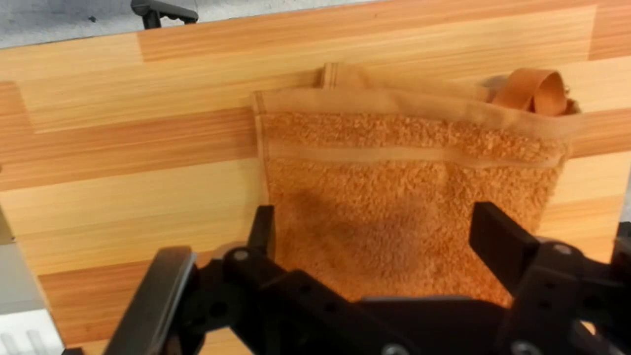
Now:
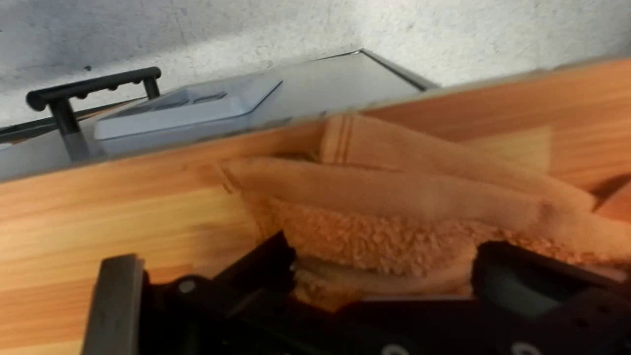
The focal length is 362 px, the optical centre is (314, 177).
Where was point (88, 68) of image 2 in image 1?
[93, 19]
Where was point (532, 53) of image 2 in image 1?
hidden
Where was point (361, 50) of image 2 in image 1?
hidden
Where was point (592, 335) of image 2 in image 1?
on the gripper
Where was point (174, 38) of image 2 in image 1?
out of view
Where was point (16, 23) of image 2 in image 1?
out of view
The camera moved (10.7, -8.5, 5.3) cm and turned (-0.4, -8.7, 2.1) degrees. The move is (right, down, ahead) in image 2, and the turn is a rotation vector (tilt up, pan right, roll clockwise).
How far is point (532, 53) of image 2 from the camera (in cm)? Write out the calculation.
In image 1: hidden, so can't triangulate
Depth by eye ≈ 67.3 cm
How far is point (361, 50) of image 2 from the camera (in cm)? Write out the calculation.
In image 1: hidden, so can't triangulate
Depth by eye ≈ 66.6 cm
